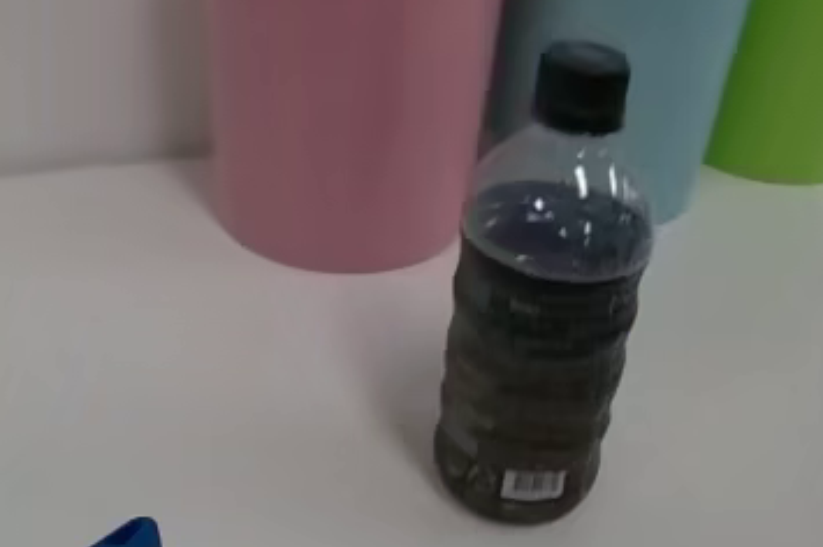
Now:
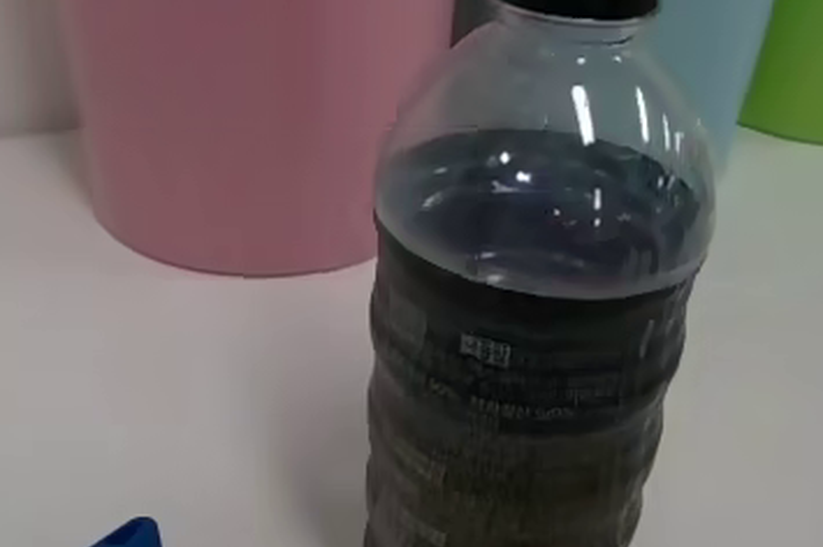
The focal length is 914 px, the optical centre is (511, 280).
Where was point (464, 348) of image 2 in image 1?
[511, 307]
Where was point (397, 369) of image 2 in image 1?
[472, 319]
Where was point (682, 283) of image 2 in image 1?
[633, 275]
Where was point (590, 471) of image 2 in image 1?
[579, 383]
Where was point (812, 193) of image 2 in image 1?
[758, 221]
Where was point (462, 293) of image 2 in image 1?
[512, 275]
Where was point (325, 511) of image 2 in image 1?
[403, 426]
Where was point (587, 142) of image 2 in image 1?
[583, 194]
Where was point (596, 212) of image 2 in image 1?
[586, 234]
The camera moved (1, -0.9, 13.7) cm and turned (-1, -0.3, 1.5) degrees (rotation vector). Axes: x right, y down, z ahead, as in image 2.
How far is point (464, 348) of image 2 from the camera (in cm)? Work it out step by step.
Match in image 1: (511, 307)
Lens distortion: small
Corrected for the turn = (511, 307) rotated by (1, 0.3, -1.5) degrees = (516, 291)
Shift in y = 291 − 348 = -57 px
Pixels from centre = 291 − 280 = 11 px
Depth = (focal length × move down − pixels from centre × move ahead) / shift = (914 × (-0.9) − 11 × 13.7) / (-57) = (-822.6 − 150.7) / (-57) = -973.3 / (-57) = 17.1 cm
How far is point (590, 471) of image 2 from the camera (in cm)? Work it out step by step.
Match in image 1: (579, 383)
Lens distortion: small
Corrected for the turn = (579, 383) rotated by (1, 0.3, -1.5) degrees = (586, 365)
Shift in y = 365 − 471 = -106 px
Pixels from centre = 365 − 280 = 85 px
Depth = (focal length × move down − pixels from centre × move ahead) / shift = (914 × (-0.9) − 85 × 13.7) / (-106) = (-822.6 − 1164.5) / (-106) = -1987.1 / (-106) = 18.7 cm
